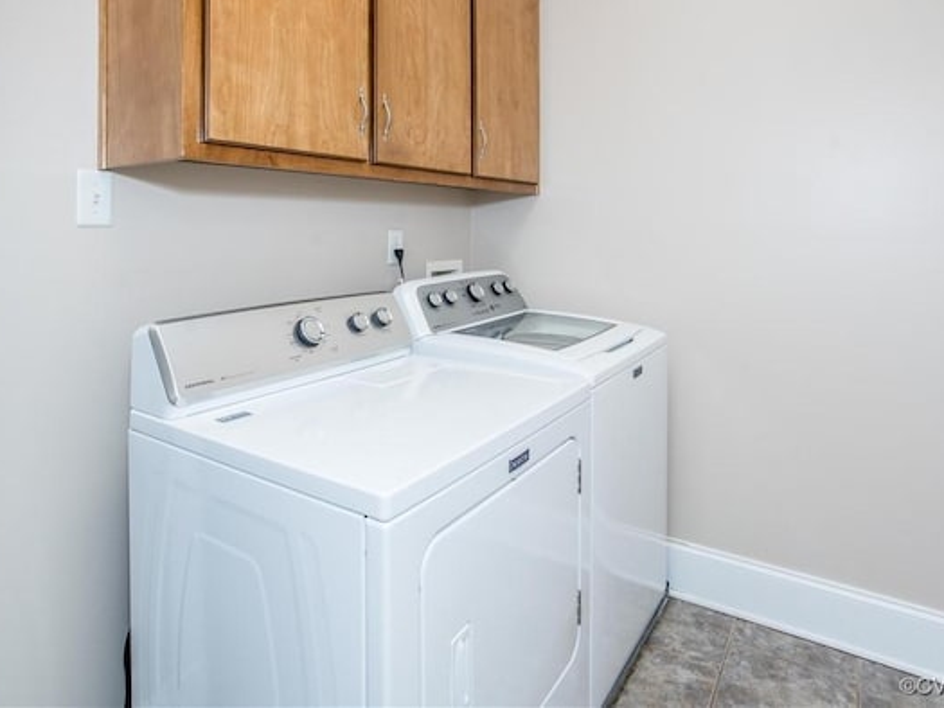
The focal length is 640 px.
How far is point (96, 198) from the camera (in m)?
1.300
